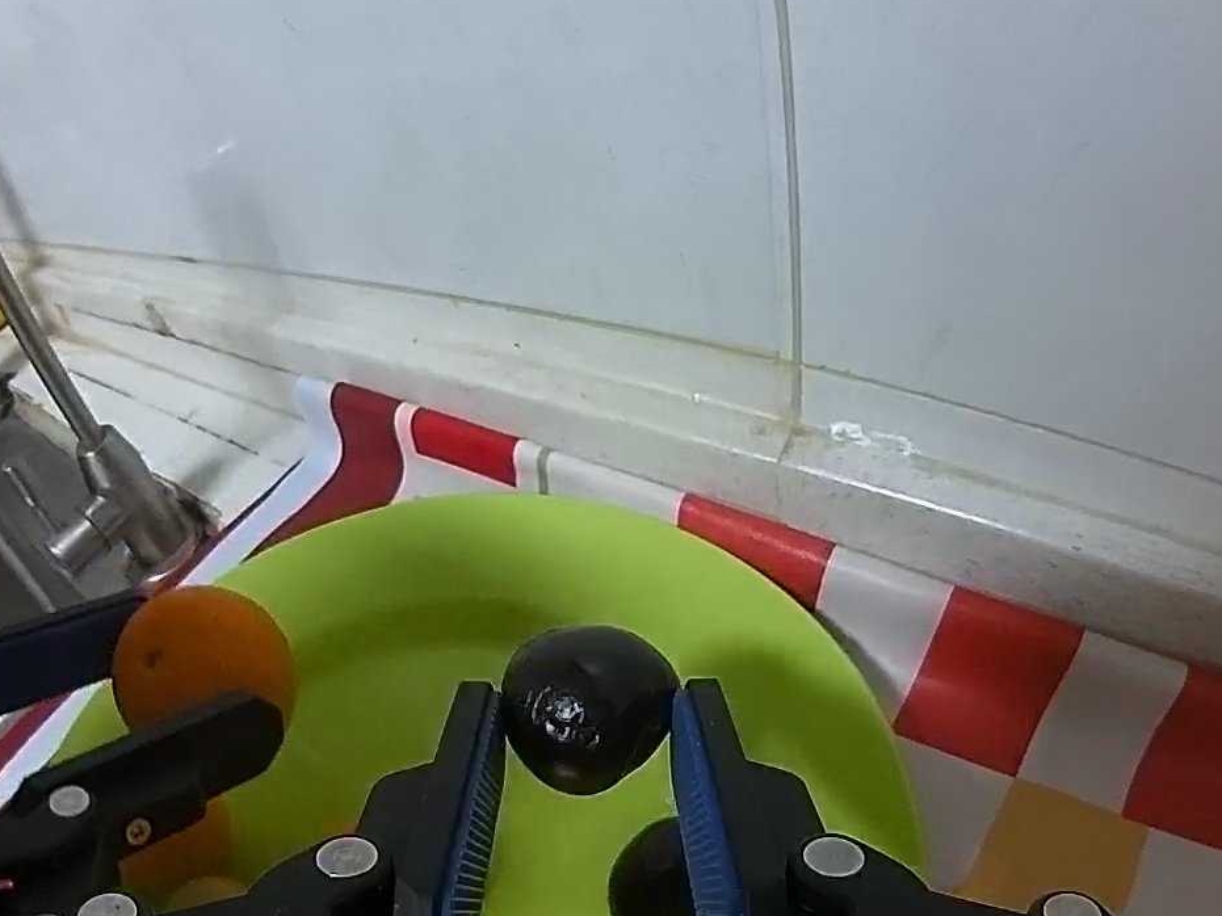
Q: Horizontal centring check: should the lime green plate near 411,600 move left or right, with the camera held still?
A: right
Q: Pretend the robot grabs the lime green plate near 411,600 and brings it to the orange near 198,641. Does the gripper carry it left or right in the frame?
A: left
Q: The dark round fruit near 586,694 is the target. Which way does the orange near 198,641 have to move in the image to reach it, right or left?
A: right
Q: To reach the lime green plate near 411,600, which is stationary, would the orange near 198,641 move closer to the camera or farther from the camera?
A: farther
Q: Suppose the lime green plate near 411,600 doesn't move. Would the dark round fruit near 586,694 have to travel farther from the camera or closer to the camera to reach it?
A: farther
Q: if the fingers only open to 6.2 cm, is the dark round fruit near 586,694 too wide for them? Yes or no?
A: no
